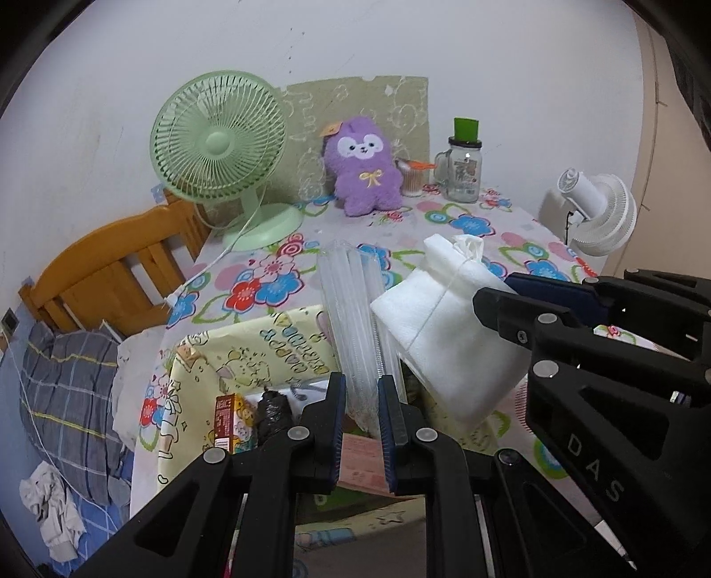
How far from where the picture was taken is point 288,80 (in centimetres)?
40.7

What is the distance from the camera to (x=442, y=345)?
134mm

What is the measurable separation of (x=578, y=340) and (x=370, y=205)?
0.495 meters

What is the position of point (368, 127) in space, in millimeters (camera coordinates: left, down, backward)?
(-21, -387, -484)

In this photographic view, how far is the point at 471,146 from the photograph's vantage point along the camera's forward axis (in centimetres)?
44.3

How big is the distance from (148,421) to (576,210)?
3.491ft

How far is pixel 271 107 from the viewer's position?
0.302 m

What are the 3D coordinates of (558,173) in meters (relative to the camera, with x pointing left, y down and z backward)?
(-0.674, -0.462, -0.646)

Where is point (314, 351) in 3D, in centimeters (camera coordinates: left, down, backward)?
(3.5, 3.2, -21.8)

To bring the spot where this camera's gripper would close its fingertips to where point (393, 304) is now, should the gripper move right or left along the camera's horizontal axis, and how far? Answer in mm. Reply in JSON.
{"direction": "right", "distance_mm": 19}

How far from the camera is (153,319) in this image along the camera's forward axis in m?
0.681

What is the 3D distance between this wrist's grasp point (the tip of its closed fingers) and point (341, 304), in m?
0.040

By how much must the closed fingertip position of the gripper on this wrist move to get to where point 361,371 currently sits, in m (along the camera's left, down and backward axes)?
(-0.002, -0.004, -0.006)

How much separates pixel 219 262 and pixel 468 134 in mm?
550

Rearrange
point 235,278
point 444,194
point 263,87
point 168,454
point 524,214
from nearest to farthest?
point 168,454
point 263,87
point 235,278
point 524,214
point 444,194

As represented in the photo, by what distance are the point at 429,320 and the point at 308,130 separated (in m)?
0.560

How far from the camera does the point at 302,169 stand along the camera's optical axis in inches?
22.06

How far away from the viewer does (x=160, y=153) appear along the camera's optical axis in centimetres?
27.5

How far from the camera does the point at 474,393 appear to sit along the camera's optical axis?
12.5 cm

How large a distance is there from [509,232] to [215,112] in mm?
527

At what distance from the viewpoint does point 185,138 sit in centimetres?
27.3

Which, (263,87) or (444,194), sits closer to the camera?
(263,87)

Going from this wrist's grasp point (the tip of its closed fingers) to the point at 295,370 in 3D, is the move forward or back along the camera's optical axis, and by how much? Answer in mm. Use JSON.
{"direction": "forward", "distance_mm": 97}

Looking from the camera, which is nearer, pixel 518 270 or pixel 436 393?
pixel 436 393

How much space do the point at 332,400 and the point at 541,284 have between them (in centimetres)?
10.4

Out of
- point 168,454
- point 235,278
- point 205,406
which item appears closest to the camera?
point 168,454

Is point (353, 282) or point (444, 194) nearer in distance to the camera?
point (353, 282)
